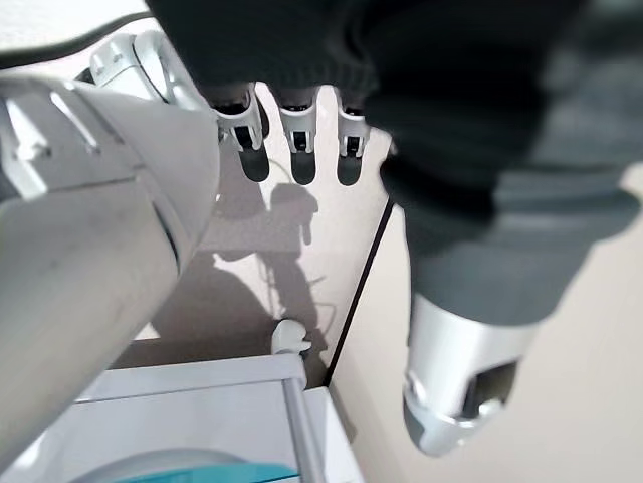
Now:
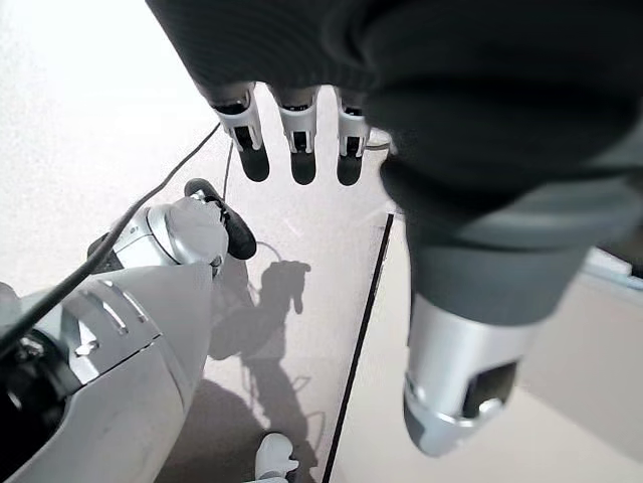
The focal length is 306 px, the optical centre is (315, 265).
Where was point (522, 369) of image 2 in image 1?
hidden
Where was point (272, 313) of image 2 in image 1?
[288, 205]
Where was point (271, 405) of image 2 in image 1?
[287, 295]
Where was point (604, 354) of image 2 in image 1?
out of view
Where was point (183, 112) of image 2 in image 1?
out of view
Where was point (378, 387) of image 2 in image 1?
[391, 283]
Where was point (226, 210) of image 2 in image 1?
hidden
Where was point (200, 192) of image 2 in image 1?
hidden
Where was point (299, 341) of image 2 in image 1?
[315, 236]
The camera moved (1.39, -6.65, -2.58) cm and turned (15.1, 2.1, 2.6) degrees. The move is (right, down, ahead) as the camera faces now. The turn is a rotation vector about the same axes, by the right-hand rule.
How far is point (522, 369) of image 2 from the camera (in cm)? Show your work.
In image 1: hidden, so can't triangulate
Depth by eye ≈ 44.8 cm
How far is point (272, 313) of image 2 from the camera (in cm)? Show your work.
In image 1: (288, 205)
Lens distortion: small
Without the rotation = (288, 205) rotated by (-15.1, -2.1, -2.6) degrees = (276, 288)
Parallax in y = 288 − 313 = -25 px
Pixels from centre = 288 − 265 = 23 px
Depth = (focal length × move down − pixels from centre × move ahead) / parallax = (306 × (-6.65) − 23 × (-2.58)) / (-25) = (-2034.9 − (-59.34)) / (-25) = -1975.56 / (-25) = 79.0 cm
